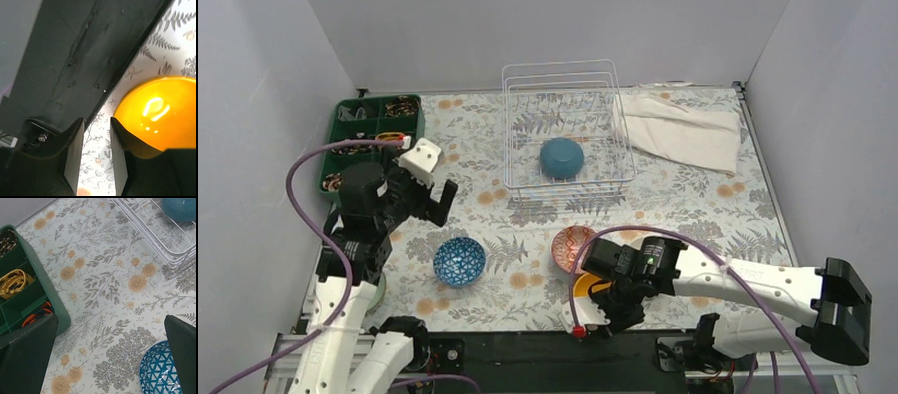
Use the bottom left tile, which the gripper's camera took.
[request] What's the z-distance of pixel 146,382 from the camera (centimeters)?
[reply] The camera is separated from pixel 146,382 by 31.5 cm.
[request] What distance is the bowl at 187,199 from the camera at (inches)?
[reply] The bowl at 187,199 lies at roughly 14.3 in from the camera.
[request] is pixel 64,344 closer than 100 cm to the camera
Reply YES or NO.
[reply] YES
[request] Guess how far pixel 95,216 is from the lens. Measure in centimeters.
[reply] The depth of pixel 95,216 is 51.2 cm.
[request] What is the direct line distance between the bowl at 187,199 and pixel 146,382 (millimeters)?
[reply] The distance separating the bowl at 187,199 and pixel 146,382 is roughly 366 mm.
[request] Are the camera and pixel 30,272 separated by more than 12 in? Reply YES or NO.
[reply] YES
